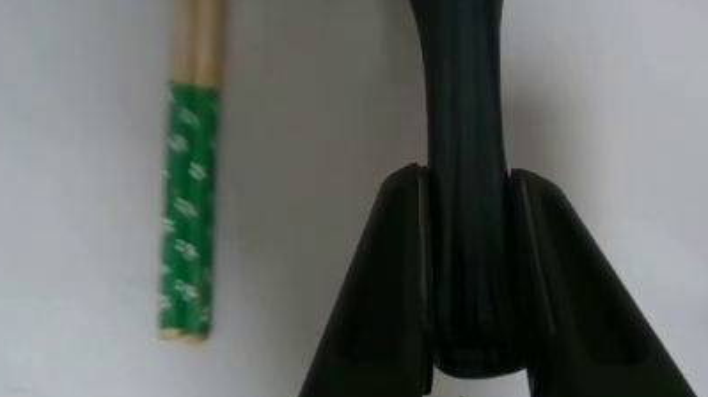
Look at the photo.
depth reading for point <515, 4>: 7.0 in
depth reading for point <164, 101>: 7.4 in
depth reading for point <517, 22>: 7.1 in
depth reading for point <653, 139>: 7.0 in
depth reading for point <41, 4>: 7.5 in
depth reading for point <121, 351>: 7.4 in
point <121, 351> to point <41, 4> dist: 4.3 in
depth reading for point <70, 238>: 7.4 in
